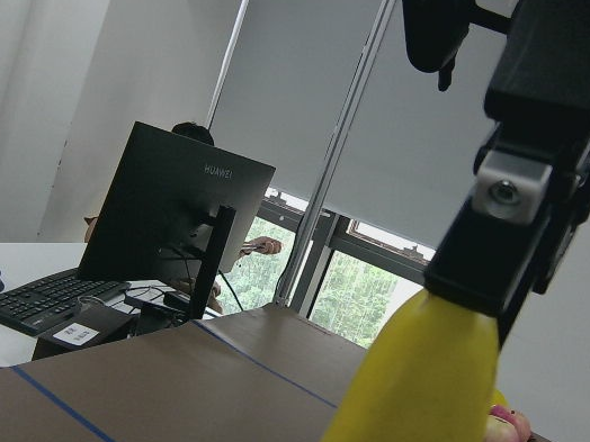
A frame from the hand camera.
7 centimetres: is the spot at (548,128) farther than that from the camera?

yes

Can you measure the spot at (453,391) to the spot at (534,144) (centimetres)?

7.2

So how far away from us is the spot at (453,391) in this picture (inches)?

5.7

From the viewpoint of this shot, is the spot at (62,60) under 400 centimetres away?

yes

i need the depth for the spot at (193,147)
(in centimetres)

107.8

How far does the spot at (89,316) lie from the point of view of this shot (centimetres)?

99.2

